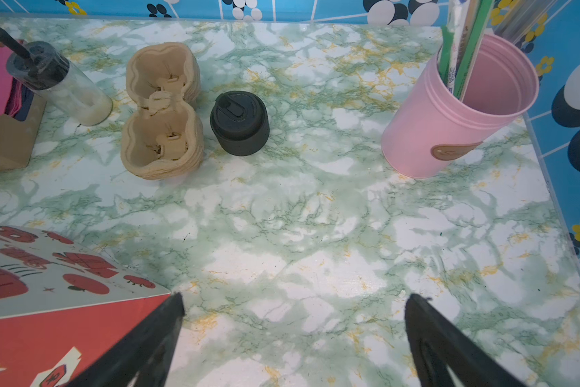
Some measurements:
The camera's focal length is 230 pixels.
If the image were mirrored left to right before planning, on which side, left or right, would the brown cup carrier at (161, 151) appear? right
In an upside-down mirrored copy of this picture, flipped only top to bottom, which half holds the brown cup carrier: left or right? left
